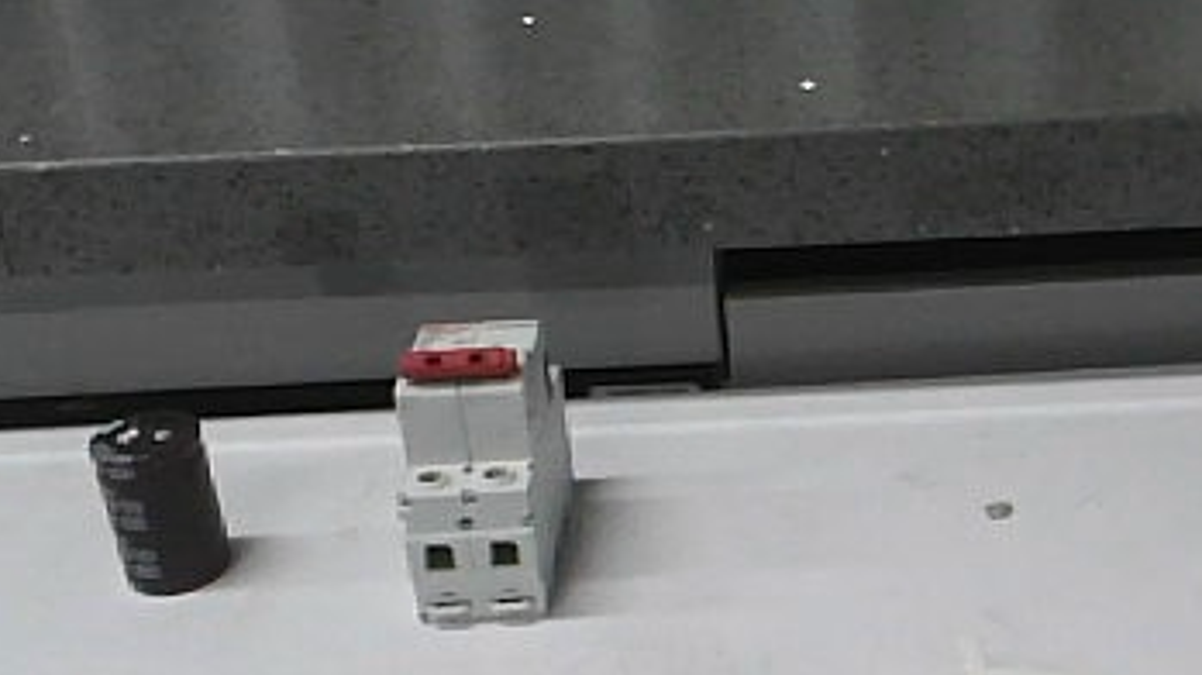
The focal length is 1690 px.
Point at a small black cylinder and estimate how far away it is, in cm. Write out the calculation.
Location: (153, 466)
Endpoints: (138, 414), (183, 591)
Apparent size = sqrt((183 - 138)^2 + (591 - 414)^2) = 183 px
Physical size ≈ 5.3 cm
Distance from the camera = focal length * physical size / apparent size = 1690 * 5.3 / 183 = 48.9 cm
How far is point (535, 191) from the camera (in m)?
0.54
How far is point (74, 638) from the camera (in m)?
0.48
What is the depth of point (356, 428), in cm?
58.4
